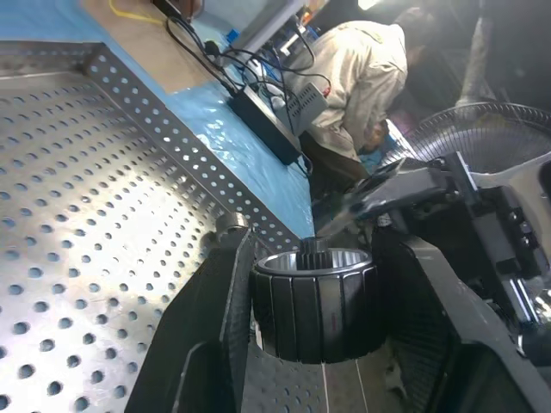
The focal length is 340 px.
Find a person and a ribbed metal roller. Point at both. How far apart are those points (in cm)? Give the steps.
Person: pixel (362, 78), depth ≈ 130.1 cm
Ribbed metal roller: pixel (313, 301), depth ≈ 8.3 cm
Gap across the image ≈ 63.1 cm
Depth gap = 130.1 - 8.3 = 121.8 cm
Total distance = sqrt(gap across the image^2 + depth gap^2) = sqrt(63.1^2 + 121.8^2) = 137.2 cm
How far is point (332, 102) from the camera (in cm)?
127.9
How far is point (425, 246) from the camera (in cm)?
8.2
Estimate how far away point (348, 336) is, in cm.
8.4
